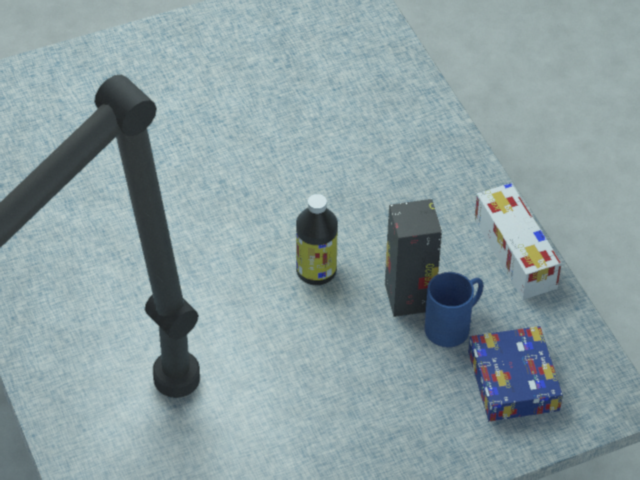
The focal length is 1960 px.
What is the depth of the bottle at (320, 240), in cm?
325.1
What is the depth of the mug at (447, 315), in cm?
326.7
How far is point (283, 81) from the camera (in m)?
3.616
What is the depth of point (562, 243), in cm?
429.6
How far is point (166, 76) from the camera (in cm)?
362.1
